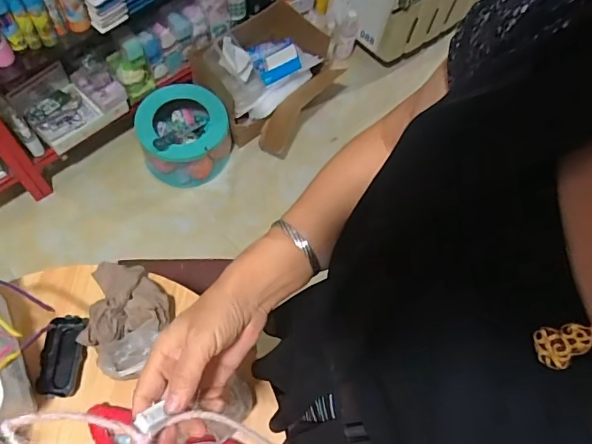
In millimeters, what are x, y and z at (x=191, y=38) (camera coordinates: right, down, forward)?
(-328, -564, 1461)

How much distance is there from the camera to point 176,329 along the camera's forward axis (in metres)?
0.355

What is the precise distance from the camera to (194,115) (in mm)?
1588

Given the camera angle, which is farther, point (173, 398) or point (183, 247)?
point (183, 247)

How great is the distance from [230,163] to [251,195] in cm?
16.3

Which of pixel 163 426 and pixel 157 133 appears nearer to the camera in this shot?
pixel 163 426

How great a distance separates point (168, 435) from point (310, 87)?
4.463 feet

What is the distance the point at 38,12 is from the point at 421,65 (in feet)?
4.384

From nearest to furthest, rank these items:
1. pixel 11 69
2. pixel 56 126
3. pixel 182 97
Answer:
pixel 11 69, pixel 56 126, pixel 182 97

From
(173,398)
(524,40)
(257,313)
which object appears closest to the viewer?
(524,40)

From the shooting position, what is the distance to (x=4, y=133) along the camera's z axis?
1.222 metres

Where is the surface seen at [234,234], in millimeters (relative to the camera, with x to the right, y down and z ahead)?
(-195, 42, 1419)

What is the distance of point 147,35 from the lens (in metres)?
1.394

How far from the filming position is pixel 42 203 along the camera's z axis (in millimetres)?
1413

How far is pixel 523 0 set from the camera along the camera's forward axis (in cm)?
26.3

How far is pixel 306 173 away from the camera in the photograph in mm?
1586

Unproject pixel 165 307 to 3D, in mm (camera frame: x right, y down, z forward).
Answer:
(-181, 118, 621)

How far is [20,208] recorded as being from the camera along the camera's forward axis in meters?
1.413

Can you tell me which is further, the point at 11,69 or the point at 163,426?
the point at 11,69

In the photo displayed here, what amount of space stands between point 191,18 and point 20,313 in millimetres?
1100

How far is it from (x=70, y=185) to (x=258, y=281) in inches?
51.26

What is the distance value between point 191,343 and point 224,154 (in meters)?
1.316

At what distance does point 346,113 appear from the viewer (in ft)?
5.667
